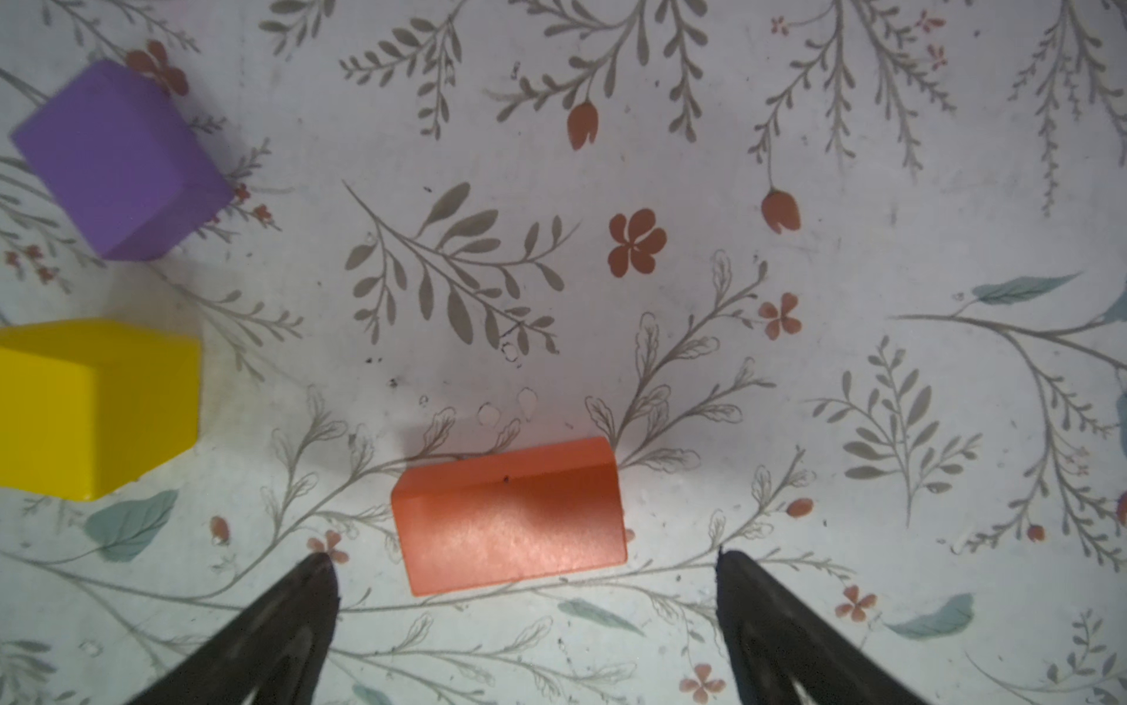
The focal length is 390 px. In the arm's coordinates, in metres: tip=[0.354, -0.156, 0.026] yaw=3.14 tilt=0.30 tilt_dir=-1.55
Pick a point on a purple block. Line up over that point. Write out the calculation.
Purple block: pixel (111, 148)
Where the gripper would land: (528, 544)
Gap right in the picture ≈ -0.091 m
Gap up in the picture ≈ 0.094 m
Picture right, in the arm's axes = (cos(yaw), sin(yaw)) = (cos(3.14), sin(3.14)) = (-1.000, 0.002)
Picture up, in the arm's axes = (-sin(yaw), cos(yaw)) = (-0.002, -1.000)
Move = gap right × picture right + gap up × picture up = -0.091 × (-1.000, 0.002) + 0.094 × (-0.002, -1.000) = (0.091, -0.094) m
Target = tip + move = (0.354, -0.156) + (0.091, -0.094) = (0.445, -0.250) m
Distance to move = √(0.091² + (-0.094)²) = 0.131 m
Lined up already (within 0.02 m)? 0.131 ≥ 0.02, so no
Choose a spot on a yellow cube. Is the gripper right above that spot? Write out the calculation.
Yellow cube: pixel (100, 398)
Where the gripper would land: (528, 544)
Gap right in the picture ≈ -0.091 m
Gap up in the picture ≈ 0.043 m
Picture right, in the arm's axes = (cos(yaw), sin(yaw)) = (cos(3.14), sin(3.14)) = (-1.000, 0.002)
Picture up, in the arm's axes = (-sin(yaw), cos(yaw)) = (-0.002, -1.000)
Move = gap right × picture right + gap up × picture up = -0.091 × (-1.000, 0.002) + 0.043 × (-0.002, -1.000) = (0.091, -0.043) m
Target = tip + move = (0.354, -0.156) + (0.091, -0.043) = (0.445, -0.199) m
Distance to move = √(0.091² + (-0.043)²) = 0.101 m
Lined up (within 0.02 m)? 0.101 ≥ 0.02, so no
